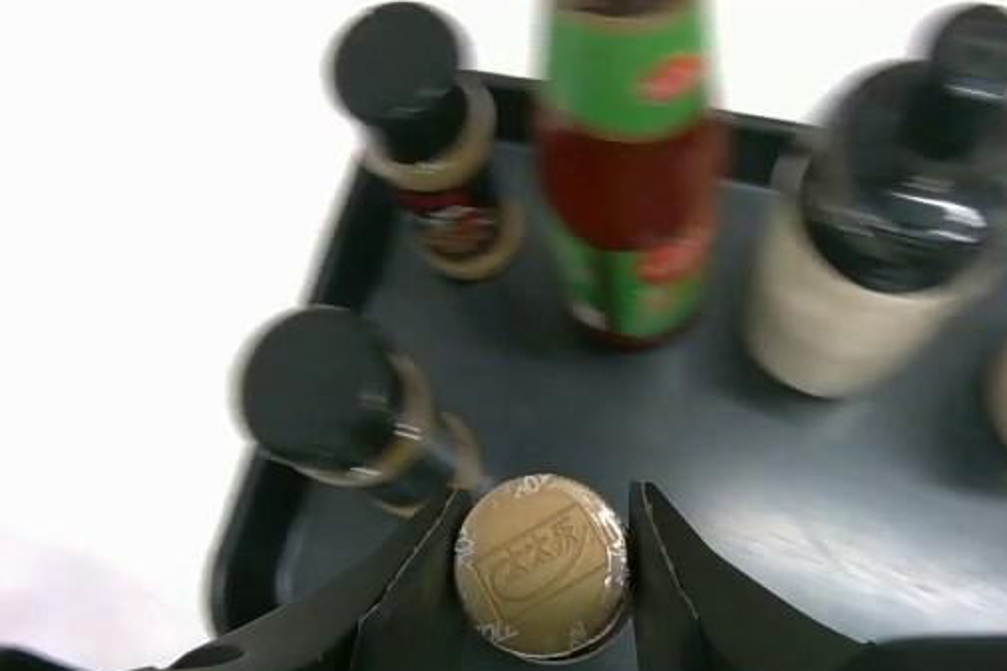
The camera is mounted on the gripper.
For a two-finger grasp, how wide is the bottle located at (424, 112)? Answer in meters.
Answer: 0.043
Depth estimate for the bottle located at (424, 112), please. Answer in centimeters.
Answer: 21.2
